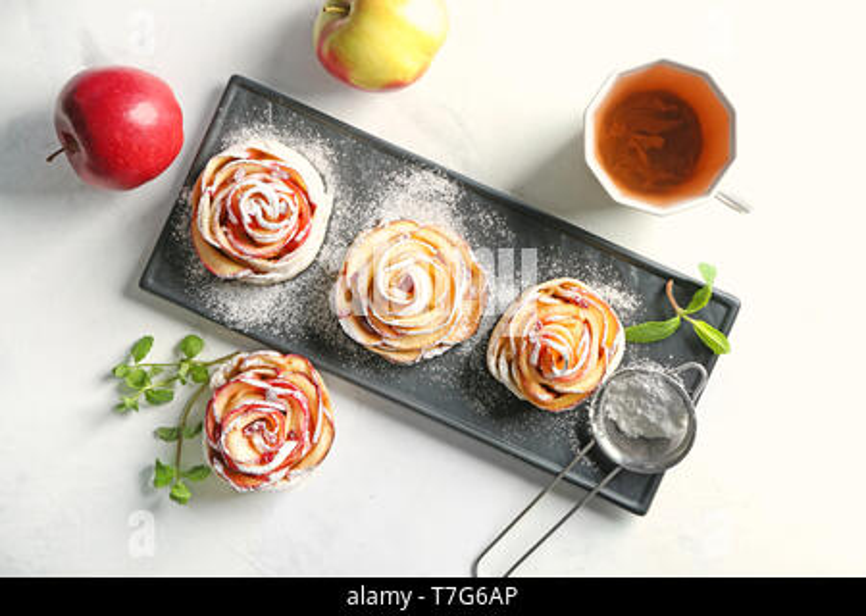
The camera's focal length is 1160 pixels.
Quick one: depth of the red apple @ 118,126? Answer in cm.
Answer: 64.6 centimetres.
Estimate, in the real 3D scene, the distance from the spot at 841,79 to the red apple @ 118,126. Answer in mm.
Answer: 433 millimetres.
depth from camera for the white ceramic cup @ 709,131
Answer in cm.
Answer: 65.2 centimetres.
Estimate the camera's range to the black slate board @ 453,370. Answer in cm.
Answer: 69.5 centimetres.
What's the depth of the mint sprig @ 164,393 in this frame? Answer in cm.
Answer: 70.3 centimetres.
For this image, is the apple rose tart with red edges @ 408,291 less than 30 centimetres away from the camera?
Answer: No.
